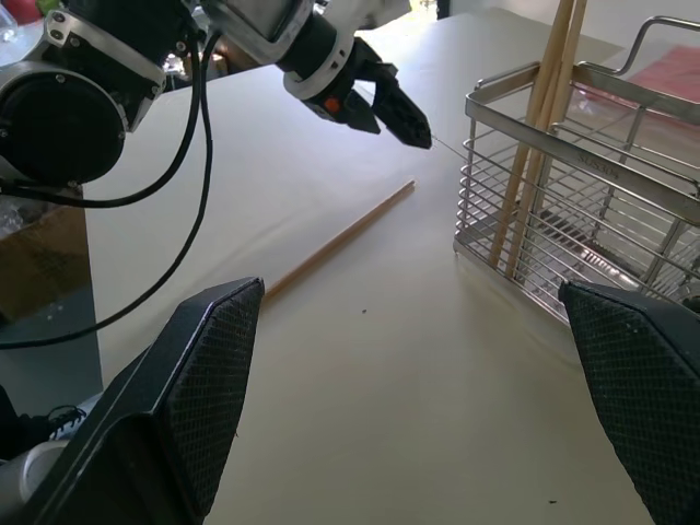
So how far is the surface at (601, 77) from the surface at (277, 270)? -> It comes to 0.28 metres.
So which is further, the surface at (651, 451) or the surface at (362, 188)? -> The surface at (362, 188), by depth.
Estimate the camera's range to the surface at (601, 77). -> Approximately 0.27 metres.
